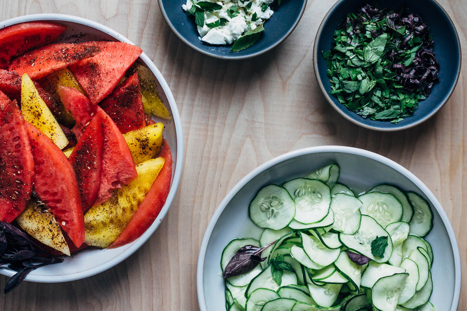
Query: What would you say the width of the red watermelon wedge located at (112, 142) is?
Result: Approximately 38mm
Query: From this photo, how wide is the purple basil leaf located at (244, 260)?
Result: Approximately 24mm
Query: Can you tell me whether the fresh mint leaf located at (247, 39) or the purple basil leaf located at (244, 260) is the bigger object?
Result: The purple basil leaf
